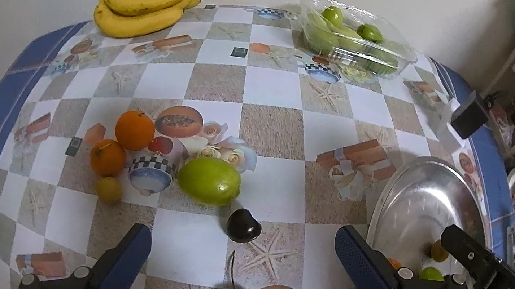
With the camera held level facing north, which way from centre lies the small yellow fruit located at (108, 190), east or west? west
Suppose the green fruit located at (209, 181) is centered in the frame; which way should the camera turn to center the small yellow fruit located at (108, 190) instead, left or right? left
